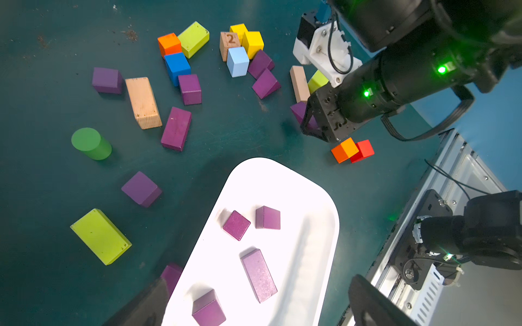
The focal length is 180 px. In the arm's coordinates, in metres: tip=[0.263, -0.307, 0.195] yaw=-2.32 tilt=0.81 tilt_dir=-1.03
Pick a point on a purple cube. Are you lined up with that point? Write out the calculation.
Purple cube: pixel (140, 188)
Spot straight below the gripper: (222, 252)
Error right in the image: about -0.106 m
Error up in the image: about 0.073 m
Image right, in the arm's axes = (cos(yaw), sin(yaw)) = (cos(-2.32), sin(-2.32)) = (-0.681, -0.732)
Image up, in the arm's axes = (-sin(yaw), cos(yaw)) = (0.732, -0.681)
Move = error right * image right + error up * image up = -0.106 * (-0.681, -0.732) + 0.073 * (0.732, -0.681) = (0.126, 0.028) m
Target = tip + move = (0.263, -0.307) + (0.126, 0.028) = (0.389, -0.279) m
Distance to move = sqrt(0.126^2 + 0.028^2) = 0.129 m
Lined up (within 0.02 m)? 0.129 >= 0.02, so no
